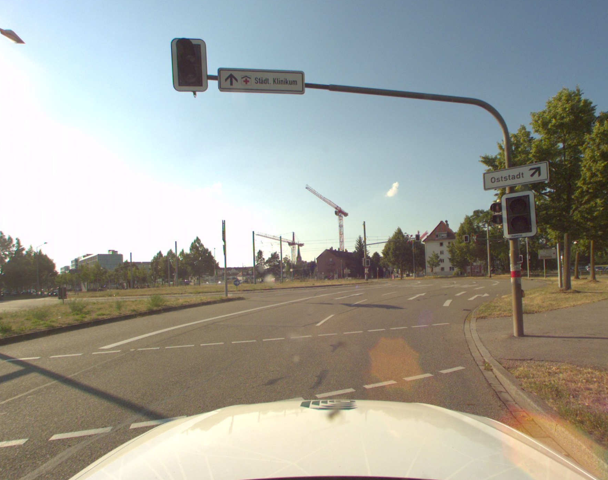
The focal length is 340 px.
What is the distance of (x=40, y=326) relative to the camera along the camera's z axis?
9.99 m

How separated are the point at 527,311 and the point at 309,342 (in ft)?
25.5

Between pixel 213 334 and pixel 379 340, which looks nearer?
pixel 379 340

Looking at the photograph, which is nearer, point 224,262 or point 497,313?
point 497,313

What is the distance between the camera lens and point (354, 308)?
14.5 metres

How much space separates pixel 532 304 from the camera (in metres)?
12.2

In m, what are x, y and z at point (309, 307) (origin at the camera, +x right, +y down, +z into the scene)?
(0.27, 3.14, 15.44)

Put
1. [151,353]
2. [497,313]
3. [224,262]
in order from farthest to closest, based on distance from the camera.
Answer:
[224,262] > [497,313] > [151,353]

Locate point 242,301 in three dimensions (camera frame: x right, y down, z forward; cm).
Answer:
(-364, 367, 2009)

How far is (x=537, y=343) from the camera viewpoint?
6.25 metres

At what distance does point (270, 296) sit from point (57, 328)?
1472 cm

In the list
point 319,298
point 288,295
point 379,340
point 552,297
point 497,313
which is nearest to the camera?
point 379,340

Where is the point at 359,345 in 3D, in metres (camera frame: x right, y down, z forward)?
(1.19, 2.22, 6.89)

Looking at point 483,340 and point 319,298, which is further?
point 319,298

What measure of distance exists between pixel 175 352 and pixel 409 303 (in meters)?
11.9

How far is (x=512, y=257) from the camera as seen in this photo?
6138cm

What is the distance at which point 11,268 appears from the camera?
58.7 m

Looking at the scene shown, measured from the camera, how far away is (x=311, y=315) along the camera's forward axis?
12.3 metres

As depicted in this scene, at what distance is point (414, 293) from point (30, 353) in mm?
19563

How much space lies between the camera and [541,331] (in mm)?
7376

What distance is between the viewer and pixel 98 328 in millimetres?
10823

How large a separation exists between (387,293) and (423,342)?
15.7 m

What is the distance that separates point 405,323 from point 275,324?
393 cm
